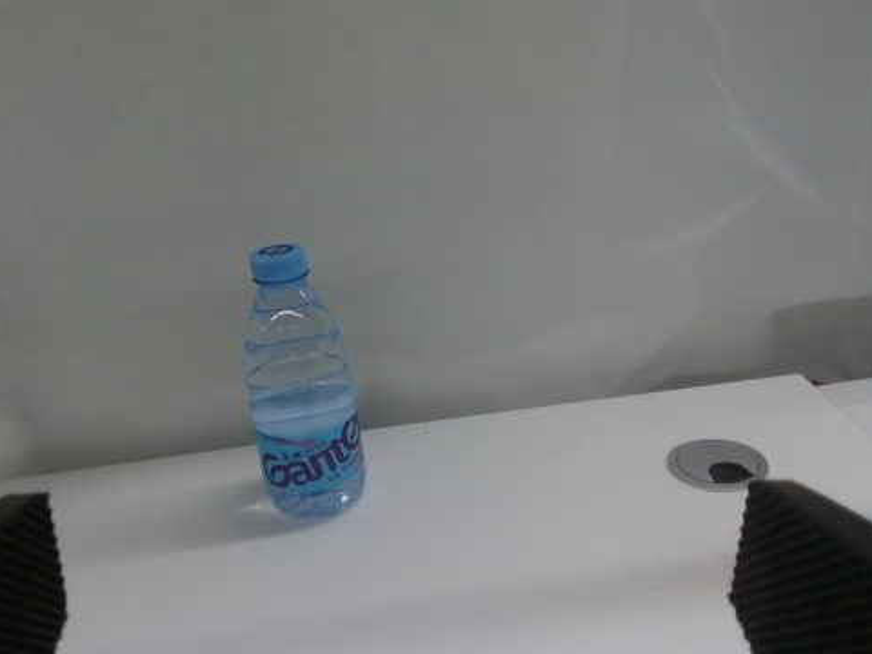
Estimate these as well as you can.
To stop the round grey grommet from being pushed sideways into the bottle @ (302,389), which side of the round grey grommet should a stopper go on, left or right, as the camera sees it?
Answer:
Left
If the bottle @ (302,389) were moved to the other side of the round grey grommet, which way would it travel in the picture, left or right?
Answer:
Right
